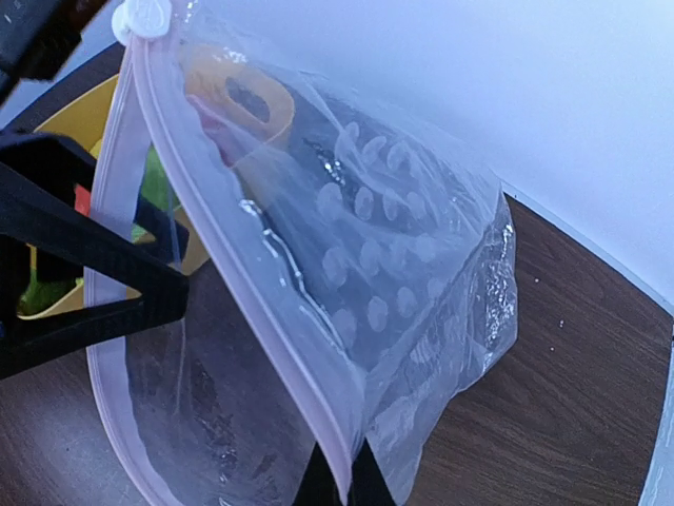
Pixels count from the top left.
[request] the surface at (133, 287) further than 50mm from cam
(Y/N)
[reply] Y.
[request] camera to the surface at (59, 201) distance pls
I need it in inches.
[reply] 3.0in.
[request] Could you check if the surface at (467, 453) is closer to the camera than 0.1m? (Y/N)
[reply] N.
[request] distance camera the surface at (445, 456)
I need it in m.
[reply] 0.277m.
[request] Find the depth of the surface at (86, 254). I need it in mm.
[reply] 81mm.
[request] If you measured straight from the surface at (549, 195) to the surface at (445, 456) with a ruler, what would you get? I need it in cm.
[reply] 35.2cm.
